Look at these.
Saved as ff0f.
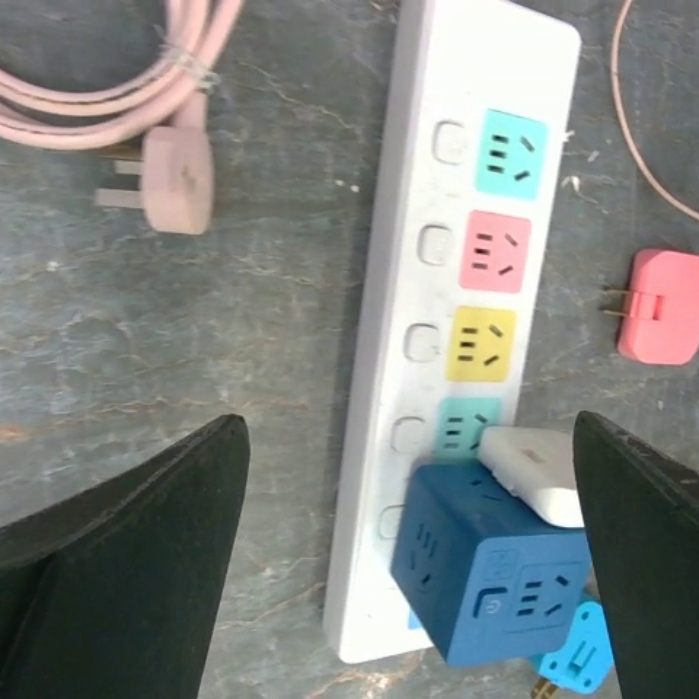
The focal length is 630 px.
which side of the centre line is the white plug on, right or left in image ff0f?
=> Right
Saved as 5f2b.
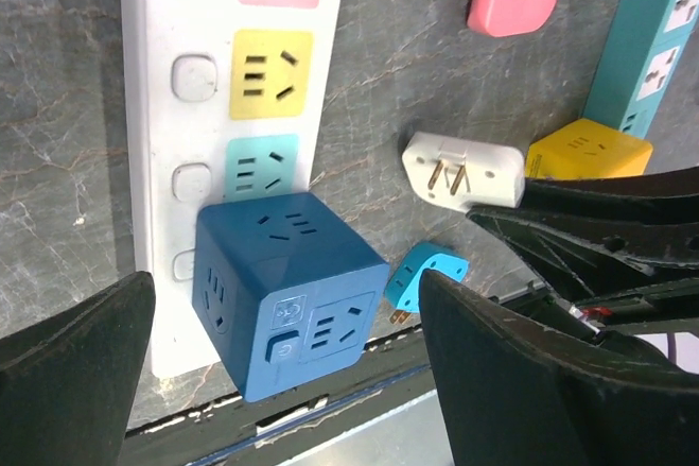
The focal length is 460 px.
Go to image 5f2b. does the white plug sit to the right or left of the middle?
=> Right
